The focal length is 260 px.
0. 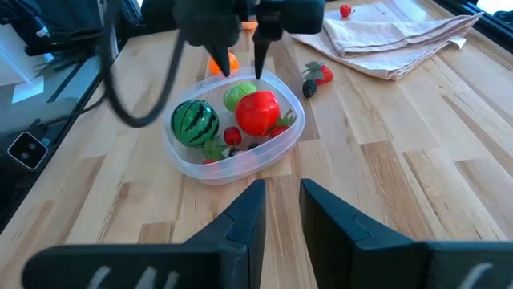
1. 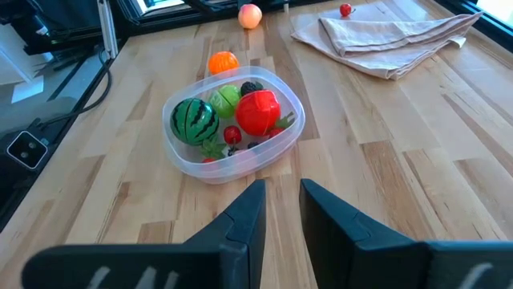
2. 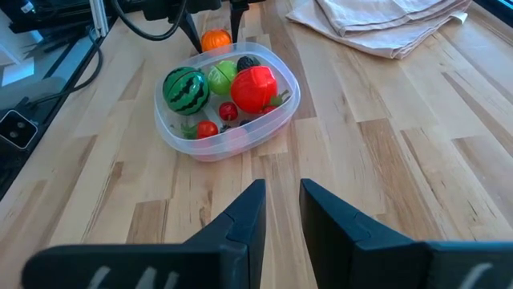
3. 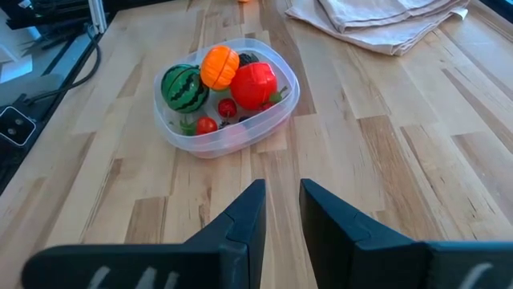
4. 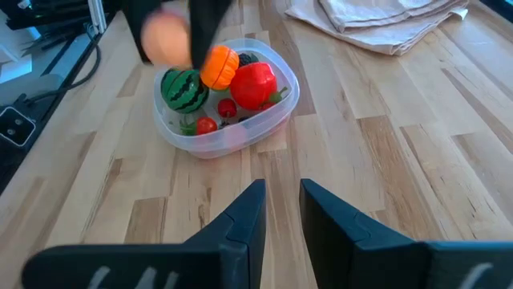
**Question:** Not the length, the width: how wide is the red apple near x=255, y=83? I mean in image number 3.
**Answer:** 2.2in

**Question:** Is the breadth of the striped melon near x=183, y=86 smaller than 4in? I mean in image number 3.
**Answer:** Yes

